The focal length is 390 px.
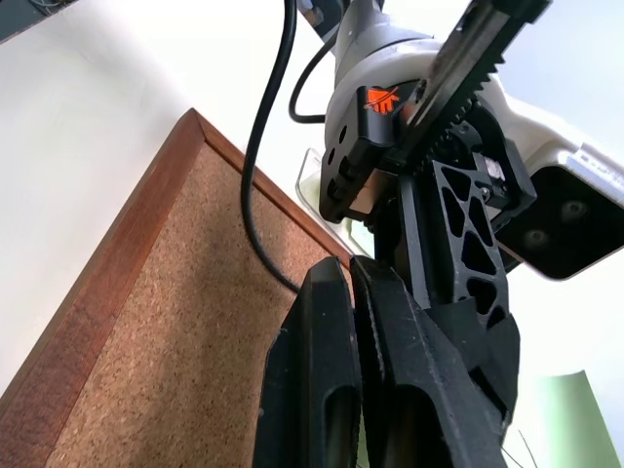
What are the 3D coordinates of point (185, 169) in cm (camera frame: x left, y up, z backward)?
(6.7, 3.6, -21.2)

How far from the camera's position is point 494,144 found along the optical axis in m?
0.12

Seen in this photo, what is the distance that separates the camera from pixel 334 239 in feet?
1.05

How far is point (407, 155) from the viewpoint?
0.360ft

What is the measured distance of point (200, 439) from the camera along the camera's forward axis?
5.94 inches

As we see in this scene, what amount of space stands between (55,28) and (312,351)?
216mm

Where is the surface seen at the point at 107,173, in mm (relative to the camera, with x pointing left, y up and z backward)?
(88, 27, -169)

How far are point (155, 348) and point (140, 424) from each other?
0.03 metres

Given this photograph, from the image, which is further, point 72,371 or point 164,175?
point 164,175

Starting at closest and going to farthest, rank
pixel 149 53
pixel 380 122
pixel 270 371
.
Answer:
pixel 270 371 → pixel 380 122 → pixel 149 53

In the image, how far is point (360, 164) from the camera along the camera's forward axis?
11.2cm

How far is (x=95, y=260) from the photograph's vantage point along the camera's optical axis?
145 millimetres

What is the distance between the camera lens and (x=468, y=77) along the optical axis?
8.8 cm

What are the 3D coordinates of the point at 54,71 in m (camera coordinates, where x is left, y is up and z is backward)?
(0.116, 0.075, -0.174)

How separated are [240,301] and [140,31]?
0.18m

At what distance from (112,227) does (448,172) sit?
0.13m

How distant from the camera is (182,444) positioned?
144 millimetres

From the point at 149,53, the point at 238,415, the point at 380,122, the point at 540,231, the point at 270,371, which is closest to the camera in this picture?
the point at 270,371

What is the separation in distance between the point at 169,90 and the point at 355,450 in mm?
231

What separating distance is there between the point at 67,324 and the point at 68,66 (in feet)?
0.42

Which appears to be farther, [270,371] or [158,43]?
[158,43]

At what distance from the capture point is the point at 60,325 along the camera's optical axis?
0.13 meters
